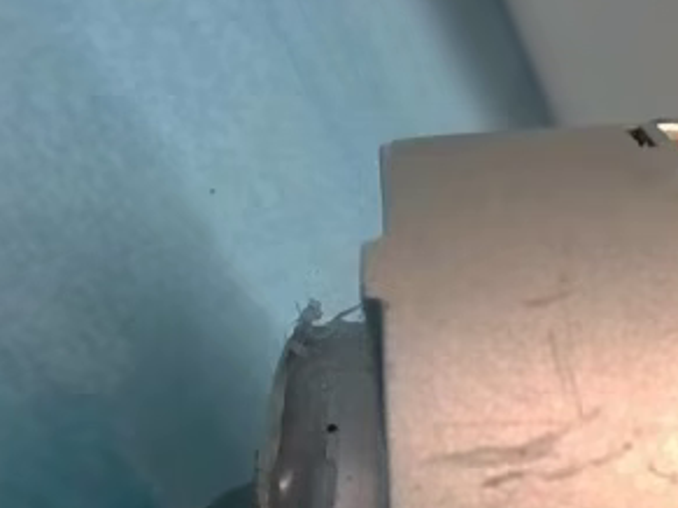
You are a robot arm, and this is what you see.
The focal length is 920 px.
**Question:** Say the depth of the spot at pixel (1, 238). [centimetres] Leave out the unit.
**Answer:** 11.8

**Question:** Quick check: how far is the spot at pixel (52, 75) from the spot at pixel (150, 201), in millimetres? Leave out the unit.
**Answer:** 23

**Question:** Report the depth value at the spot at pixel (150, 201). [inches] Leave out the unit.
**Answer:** 5.8

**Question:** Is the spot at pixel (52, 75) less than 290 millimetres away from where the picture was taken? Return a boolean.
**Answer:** true

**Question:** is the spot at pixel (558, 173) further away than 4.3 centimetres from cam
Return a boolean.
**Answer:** true

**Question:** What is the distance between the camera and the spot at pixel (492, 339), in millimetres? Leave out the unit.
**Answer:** 69

